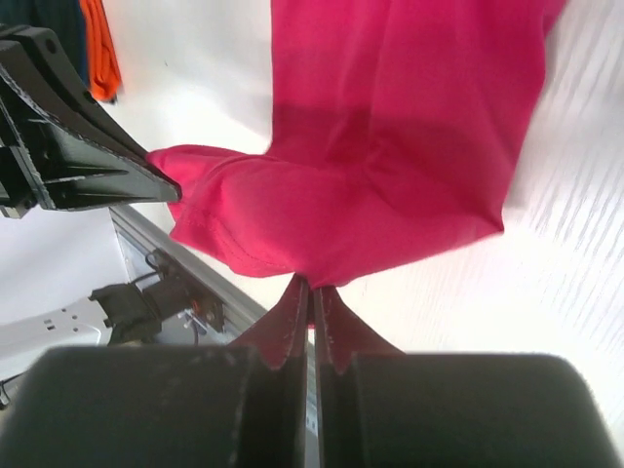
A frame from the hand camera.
<question>Depth of the surface at <26, 223> minus depth of the surface at <95, 112> in centimetres?</question>
<answer>46.6</answer>
<question>Work out how far the surface at <370, 100> is from the camera's viewpoint. (in centimetres)</question>
<answer>25.9</answer>
<question>When you look at this photo, can you tell me which of the two, the surface at <92, 226> or the surface at <132, 114>, is positioned farther away from the camera that took it?</question>
<answer>surface at <92, 226></answer>
<question>is the camera less than 73 cm away from the surface at <421, 335></question>
<answer>yes</answer>
<question>Guess how far the surface at <599, 60> is from the lens. (in centimetres)</question>
<answer>17.3</answer>
<question>Quick check: how far is the surface at <26, 223> from the surface at <132, 114> in centimetres?</question>
<answer>36.5</answer>
<question>Using depth, how far is the surface at <370, 100> from the surface at <599, 60> in centimetres?</question>
<answer>12.7</answer>
